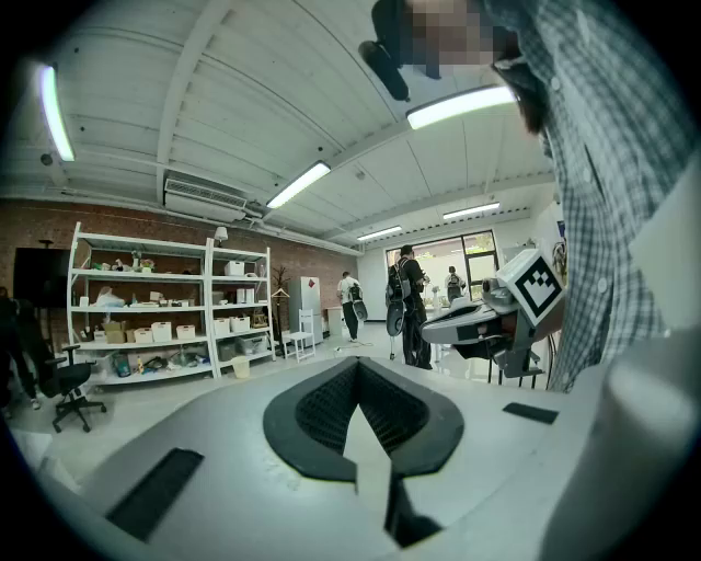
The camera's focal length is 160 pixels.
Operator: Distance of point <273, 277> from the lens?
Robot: 11.0 ft
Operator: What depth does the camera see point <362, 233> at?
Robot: 16.0 ft
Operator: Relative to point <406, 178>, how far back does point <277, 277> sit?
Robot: 3.3 ft
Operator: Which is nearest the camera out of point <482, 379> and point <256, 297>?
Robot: point <482, 379>
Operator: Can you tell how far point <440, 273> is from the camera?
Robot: 15.6 ft
